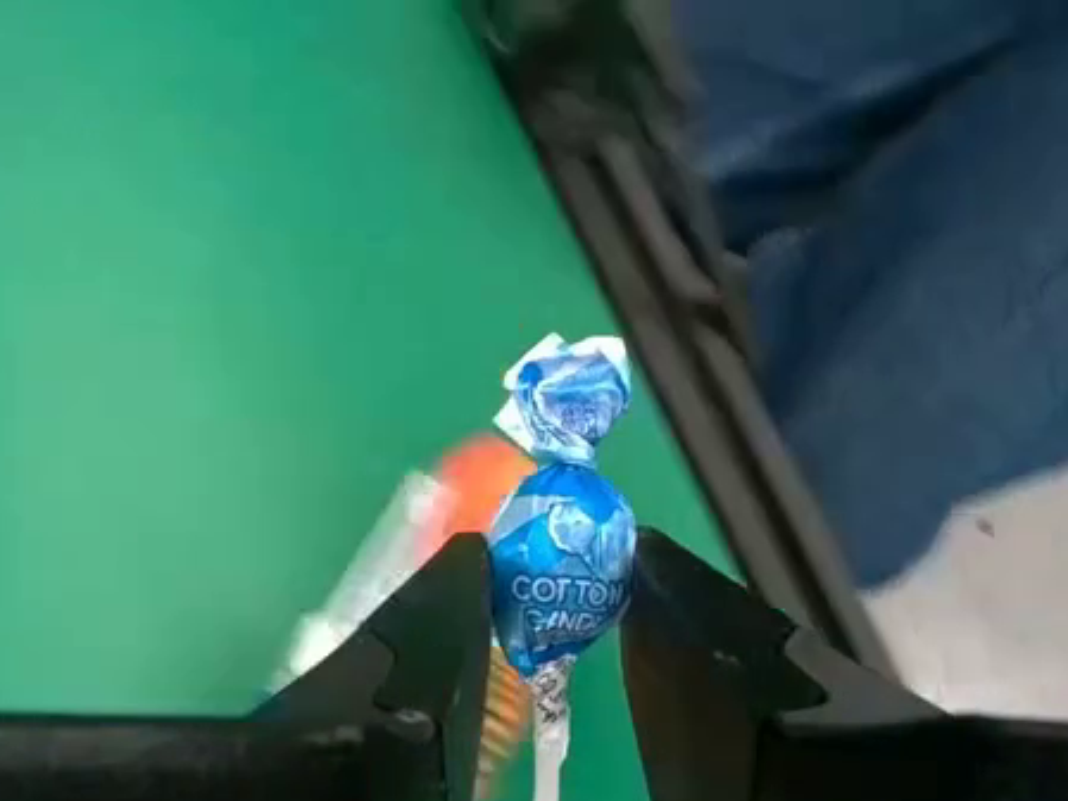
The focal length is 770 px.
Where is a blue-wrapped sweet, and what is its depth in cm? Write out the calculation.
Pixel: (562, 533)
Endpoints: (505, 506), (626, 506)
Apparent size = 626 − 505 = 121 px
Physical size ≈ 1.5 cm
Depth = focal length × physical size ÷ apparent size = 770 × 1.5 ÷ 121 = 9.5 cm
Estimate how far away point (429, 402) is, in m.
0.16
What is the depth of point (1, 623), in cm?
14.7
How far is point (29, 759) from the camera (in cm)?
3.5
